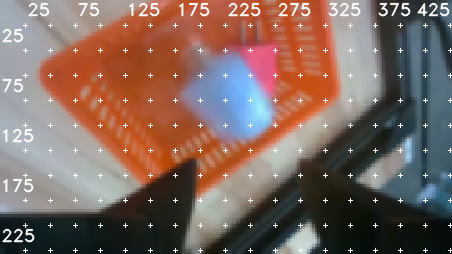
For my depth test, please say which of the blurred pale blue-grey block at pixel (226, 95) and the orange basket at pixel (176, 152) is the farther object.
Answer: orange basket
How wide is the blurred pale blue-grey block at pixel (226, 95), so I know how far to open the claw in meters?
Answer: 0.064
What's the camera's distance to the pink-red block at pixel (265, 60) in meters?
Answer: 0.165
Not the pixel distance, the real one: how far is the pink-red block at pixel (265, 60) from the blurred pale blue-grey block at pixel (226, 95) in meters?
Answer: 0.039
